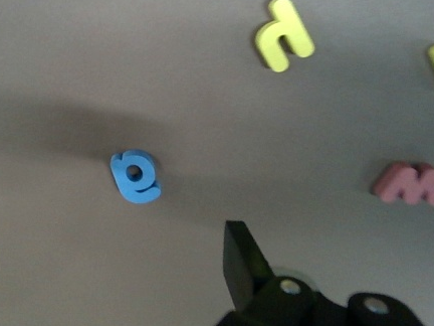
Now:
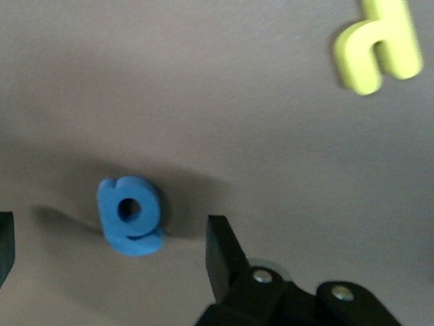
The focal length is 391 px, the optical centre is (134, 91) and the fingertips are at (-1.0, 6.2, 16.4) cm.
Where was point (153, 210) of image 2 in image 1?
[150, 171]
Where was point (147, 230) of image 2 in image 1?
[148, 185]
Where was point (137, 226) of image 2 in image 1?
[141, 183]
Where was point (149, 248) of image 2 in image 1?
[152, 196]
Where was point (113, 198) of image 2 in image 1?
[121, 166]
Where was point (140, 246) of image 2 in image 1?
[145, 195]
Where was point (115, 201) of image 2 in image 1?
[123, 168]
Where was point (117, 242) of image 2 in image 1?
[128, 194]
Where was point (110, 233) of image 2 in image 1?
[122, 189]
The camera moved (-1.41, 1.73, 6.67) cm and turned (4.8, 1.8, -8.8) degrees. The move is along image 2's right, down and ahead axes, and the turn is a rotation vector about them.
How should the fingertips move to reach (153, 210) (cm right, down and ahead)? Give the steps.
In image 1: (150, 171)
Lens distortion: small
Corrected for the turn = (150, 171) rotated by (-4.8, -1.8, 8.8) degrees = (123, 206)
Parallax in x = 123 - 153 = -30 px
Pixels from centre = 123 - 134 = -11 px
Depth = (focal length * move right - pixels from centre * move ahead) / parallax = (391 * (-1.41) - (-11) * 6.67) / (-30) = (-551.31 - (-73.37)) / (-30) = -477.94 / (-30) = 15.9 cm
Right of the camera = (x - centre x) * depth / focal length = (153 - 134) * 15.9 / 391 = 0.8 cm
Down from the camera = (y - centre y) * depth / focal length = (210 - 91) * 15.9 / 391 = 4.8 cm
From the fingertips = (right, down, depth) - fingertips = (0.8, 4.8, 15.9) - (-1.0, 6.2, 16.4) = (1.8, -1.4, -0.5) cm
Between the fingers? maybe
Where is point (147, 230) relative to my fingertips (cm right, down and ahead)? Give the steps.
In image 1: (148, 185)
Lens distortion: small
Corrected for the turn = (148, 185) rotated by (-4.8, -1.8, 8.8) degrees = (118, 220)
Parallax in x = 118 - 147 = -29 px
Pixels from centre = 118 - 134 = -16 px
Depth = (focal length * move right - pixels from centre * move ahead) / parallax = (391 * (-1.41) - (-16) * 6.67) / (-29) = (-551.31 - (-106.72)) / (-29) = -444.59 / (-29) = 15.3 cm
Right of the camera = (x - centre x) * depth / focal length = (147 - 134) * 15.3 / 391 = 0.5 cm
Down from the camera = (y - centre y) * depth / focal length = (230 - 91) * 15.3 / 391 = 5.4 cm
From the fingertips = (right, down, depth) - fingertips = (0.5, 5.4, 15.3) - (-1.0, 6.2, 16.4) = (1.5, -0.8, -1.1) cm
Between the fingers? yes
